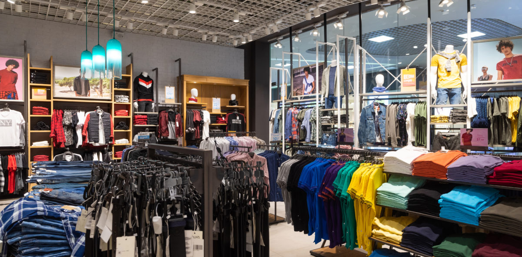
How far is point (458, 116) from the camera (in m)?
4.914
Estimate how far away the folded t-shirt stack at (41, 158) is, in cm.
643.8
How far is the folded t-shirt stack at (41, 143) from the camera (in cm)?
655.9
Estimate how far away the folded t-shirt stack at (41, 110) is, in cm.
650.4
